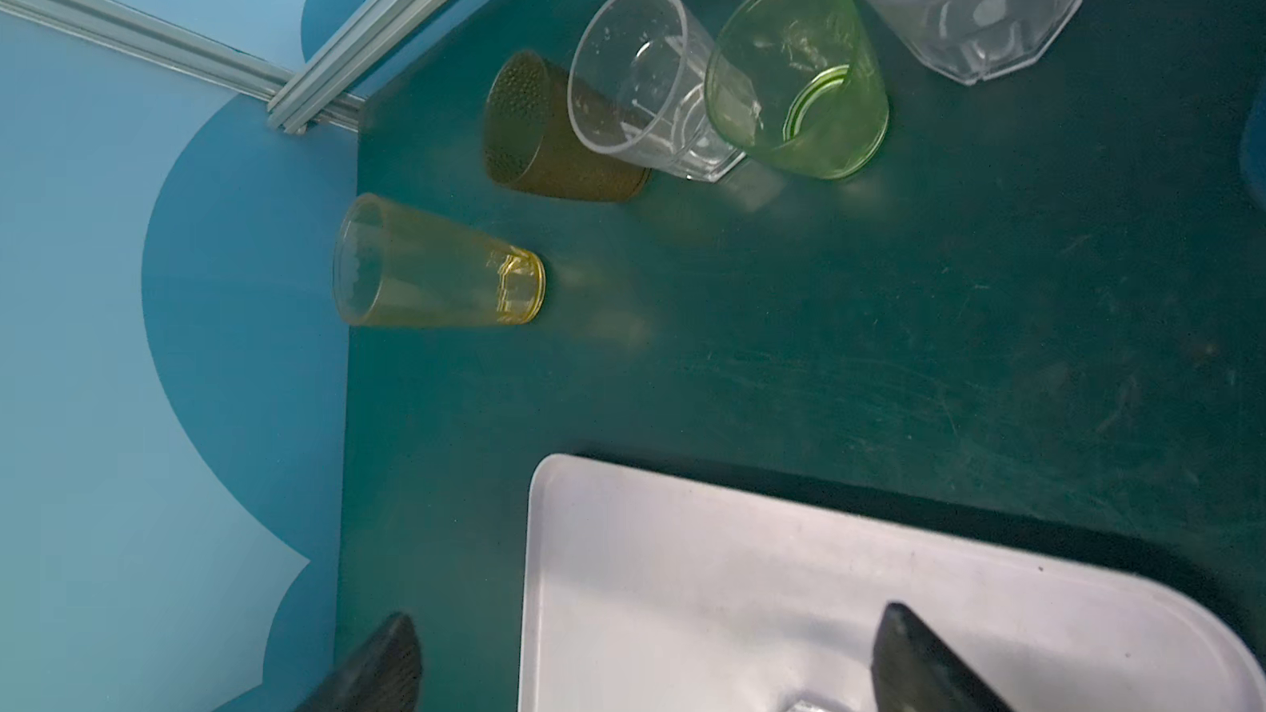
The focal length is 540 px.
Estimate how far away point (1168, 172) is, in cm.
21.1
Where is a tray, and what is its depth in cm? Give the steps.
Position in the image: (706, 601)
Edge pixels: (522, 652), (1248, 652)
Size in pixels = 1248 - 522 = 726 px
Actual size ≈ 39.8 cm
Depth = focal length * actual size / size in pixels = 540 * 39.8 / 726 = 29.6 cm
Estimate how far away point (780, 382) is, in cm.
30.9
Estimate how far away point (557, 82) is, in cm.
31.2
